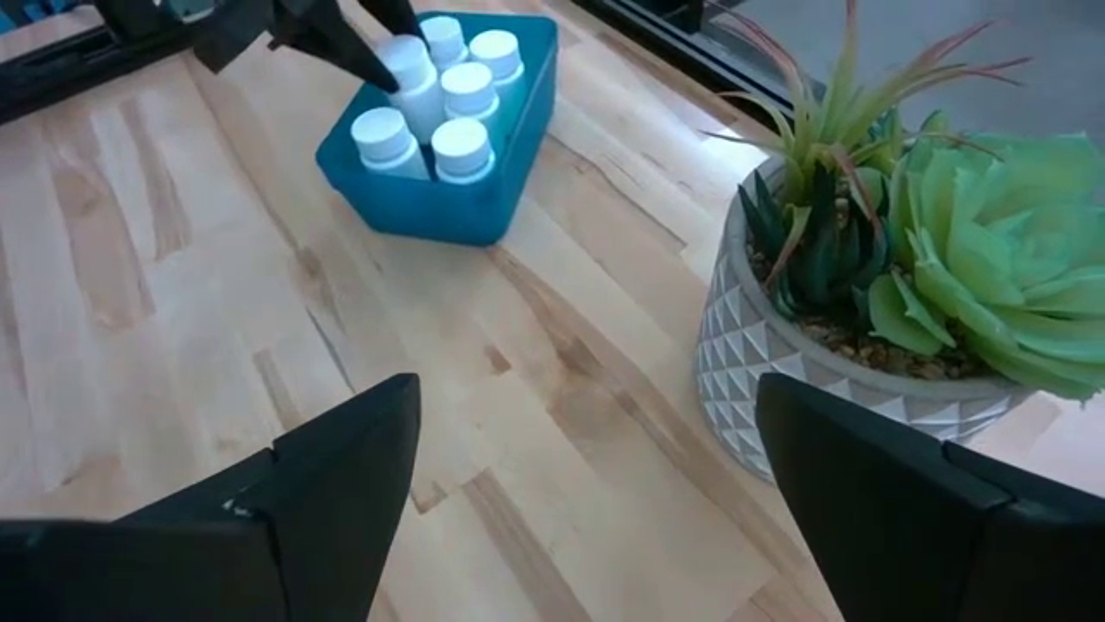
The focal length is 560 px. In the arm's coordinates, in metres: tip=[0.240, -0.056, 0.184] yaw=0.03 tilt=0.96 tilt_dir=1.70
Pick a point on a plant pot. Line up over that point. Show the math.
Plant pot: pixel (753, 344)
Where the gripper would land: (628, 573)
Gap right in the picture ≈ 0.056 m
Gap up in the picture ≈ 0.064 m
Picture right, in the arm's axes = (cos(yaw), sin(yaw)) = (cos(0.03), sin(0.03)) = (1.000, 0.030)
Picture up, in the arm's axes = (-sin(yaw), cos(yaw)) = (-0.030, 1.000)
Move = gap right × picture right + gap up × picture up = 0.056 × (1.000, 0.030) + 0.064 × (-0.030, 1.000) = (0.054, 0.066) m
Goal = tip + move = (0.240, -0.056) + (0.054, 0.066) = (0.294, 0.010) m
Distance to move = √(0.054² + 0.066²) = 0.085 m
Lined up before moving (within 0.02 m)? 0.085 ≥ 0.02, so no
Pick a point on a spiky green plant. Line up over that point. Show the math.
Spiky green plant: pixel (995, 282)
Where the gripper would land: (628, 573)
Gap right in the picture ≈ 0.117 m
Gap up in the picture ≈ 0.053 m
Picture right, in the arm's axes = (cos(yaw), sin(yaw)) = (cos(0.03), sin(0.03)) = (1.000, 0.030)
Picture up, in the arm's axes = (-sin(yaw), cos(yaw)) = (-0.030, 1.000)
Move = gap right × picture right + gap up × picture up = 0.117 × (1.000, 0.030) + 0.053 × (-0.030, 1.000) = (0.115, 0.057) m
Goal = tip + move = (0.240, -0.056) + (0.115, 0.057) = (0.355, 0.001) m
Distance to move = √(0.115² + 0.057²) = 0.128 m
Lined up before moving (within 0.02 m)? 0.128 ≥ 0.02, so no
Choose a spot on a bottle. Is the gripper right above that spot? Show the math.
Bottle: pixel (461, 145)
Where the gripper would land: (628, 573)
Gap right in the picture ≈ -0.082 m
Gap up in the picture ≈ 0.232 m
Picture right, in the arm's axes = (cos(yaw), sin(yaw)) = (cos(0.03), sin(0.03)) = (1.000, 0.030)
Picture up, in the arm's axes = (-sin(yaw), cos(yaw)) = (-0.030, 1.000)
Move = gap right × picture right + gap up × picture up = -0.082 × (1.000, 0.030) + 0.232 × (-0.030, 1.000) = (-0.089, 0.230) m
Goal = tip + move = (0.240, -0.056) + (-0.089, 0.230) = (0.151, 0.174) m
Distance to move = √((-0.089)² + 0.230²) = 0.247 m
Lined up (within 0.02 m)? 0.247 ≥ 0.02, so no
